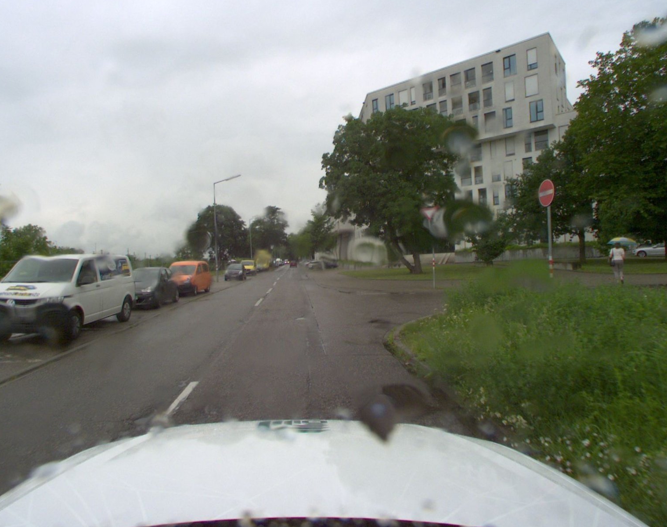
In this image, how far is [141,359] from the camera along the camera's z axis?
6871 millimetres

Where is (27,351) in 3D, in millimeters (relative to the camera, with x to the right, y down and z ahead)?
(-6018, 1723, 7745)

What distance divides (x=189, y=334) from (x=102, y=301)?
296cm

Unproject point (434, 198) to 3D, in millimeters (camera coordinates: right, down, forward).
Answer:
(6829, -4432, 30563)

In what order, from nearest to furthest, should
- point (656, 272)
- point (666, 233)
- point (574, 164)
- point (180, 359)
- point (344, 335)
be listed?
point (180, 359)
point (344, 335)
point (656, 272)
point (666, 233)
point (574, 164)

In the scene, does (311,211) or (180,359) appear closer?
(180,359)

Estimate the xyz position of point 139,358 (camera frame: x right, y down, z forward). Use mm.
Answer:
(-3362, 1615, 7006)

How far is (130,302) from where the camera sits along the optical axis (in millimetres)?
12308

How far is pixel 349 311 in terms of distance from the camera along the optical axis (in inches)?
502

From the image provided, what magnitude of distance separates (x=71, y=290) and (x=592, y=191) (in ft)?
113

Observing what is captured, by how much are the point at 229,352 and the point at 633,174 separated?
35.2 metres

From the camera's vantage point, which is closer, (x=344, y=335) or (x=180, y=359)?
(x=180, y=359)

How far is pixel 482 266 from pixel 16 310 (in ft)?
106

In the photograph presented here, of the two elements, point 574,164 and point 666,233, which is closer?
point 666,233

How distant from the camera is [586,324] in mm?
4212

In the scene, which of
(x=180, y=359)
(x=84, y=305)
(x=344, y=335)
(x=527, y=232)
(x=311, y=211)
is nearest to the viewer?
(x=180, y=359)

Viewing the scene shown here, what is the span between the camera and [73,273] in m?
9.18

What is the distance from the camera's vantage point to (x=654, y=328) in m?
4.10

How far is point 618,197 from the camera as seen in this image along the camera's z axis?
31.8 meters

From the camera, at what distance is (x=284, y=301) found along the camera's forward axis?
53.5 feet

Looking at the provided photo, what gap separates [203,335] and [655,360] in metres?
7.52

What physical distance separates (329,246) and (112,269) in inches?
2039

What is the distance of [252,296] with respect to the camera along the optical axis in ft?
64.0
